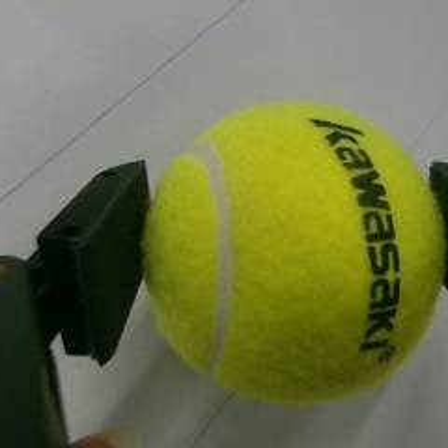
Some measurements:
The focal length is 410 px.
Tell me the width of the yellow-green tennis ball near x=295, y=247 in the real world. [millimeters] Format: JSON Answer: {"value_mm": 65}
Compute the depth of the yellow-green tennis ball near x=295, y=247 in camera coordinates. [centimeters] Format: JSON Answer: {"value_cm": 7.4}
